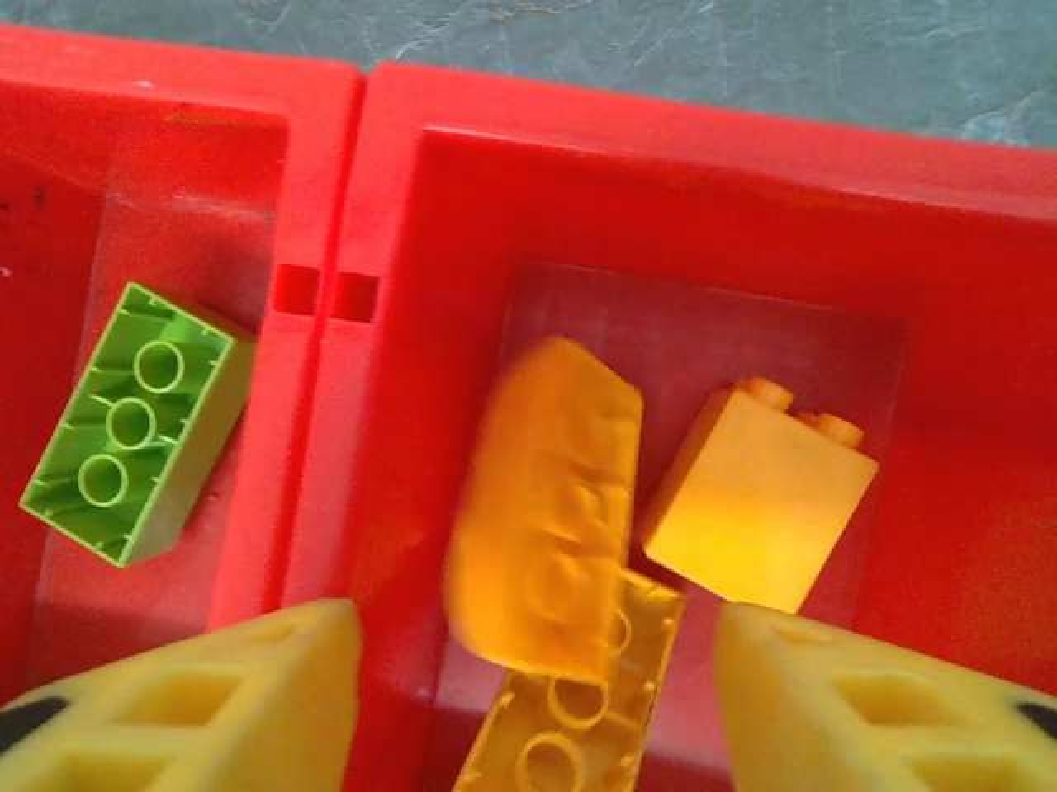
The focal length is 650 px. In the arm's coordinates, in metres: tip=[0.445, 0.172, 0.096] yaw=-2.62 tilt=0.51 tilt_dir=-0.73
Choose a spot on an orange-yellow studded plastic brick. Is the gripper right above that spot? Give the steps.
Orange-yellow studded plastic brick: pixel (537, 556)
Going straight down, the gripper lands at: (562, 583)
Offset right in the picture ≈ -0.004 m
Offset up in the picture ≈ 0.005 m
Picture right, in the arm's axes = (cos(yaw), sin(yaw)) = (cos(-2.62), sin(-2.62)) = (-0.867, -0.498)
Picture up, in the arm's axes = (-sin(yaw), cos(yaw)) = (0.498, -0.867)
Move = offset right × picture right + offset up × picture up = -0.004 × (-0.867, -0.498) + 0.005 × (0.498, -0.867) = (0.006, -0.002) m
Goal = tip + move = (0.445, 0.172) + (0.006, -0.002) = (0.451, 0.170) m
Distance to move = √(0.006² + (-0.002)²) = 0.006 m
Lined up (within 0.02 m)? 0.006 < 0.02, so yes
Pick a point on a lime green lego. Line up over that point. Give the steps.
Lime green lego: pixel (149, 419)
Going straight down, the gripper lands at: (562, 583)
Offset right in the picture ≈ -0.110 m
Offset up in the picture ≈ 0.030 m
Picture right, in the arm's axes = (cos(yaw), sin(yaw)) = (cos(-2.62), sin(-2.62)) = (-0.867, -0.498)
Picture up, in the arm's axes = (-sin(yaw), cos(yaw)) = (0.498, -0.867)
Move = offset right × picture right + offset up × picture up = -0.110 × (-0.867, -0.498) + 0.030 × (0.498, -0.867) = (0.110, 0.029) m
Goal = tip + move = (0.445, 0.172) + (0.110, 0.029) = (0.555, 0.201) m
Distance to move = √(0.110² + 0.029²) = 0.114 m
Lined up already (within 0.02 m)? 0.114 ≥ 0.02, so no
